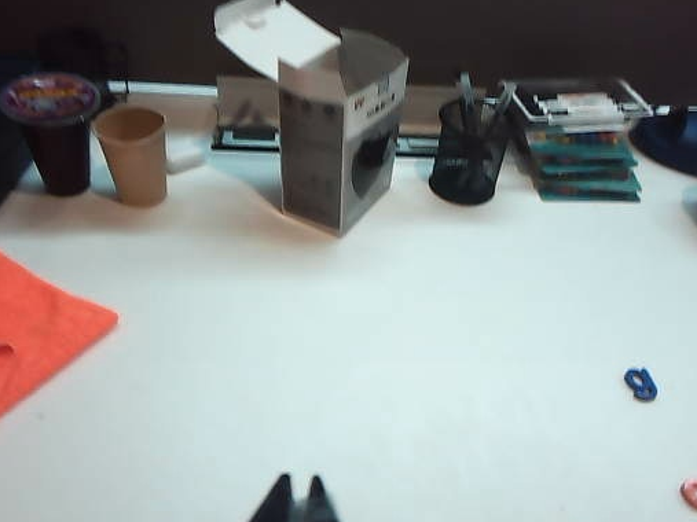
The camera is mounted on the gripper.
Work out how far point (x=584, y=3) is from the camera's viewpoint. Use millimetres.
Estimated at 814 millimetres.
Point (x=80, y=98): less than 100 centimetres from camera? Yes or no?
yes
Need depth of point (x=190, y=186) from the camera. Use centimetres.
About 74.8 centimetres.
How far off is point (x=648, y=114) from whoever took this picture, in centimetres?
Estimated at 78.7 centimetres.
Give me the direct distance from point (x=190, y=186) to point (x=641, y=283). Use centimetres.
About 52.2 centimetres, straight-line.
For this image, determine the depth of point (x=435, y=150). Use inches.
I'd say 33.2 inches.
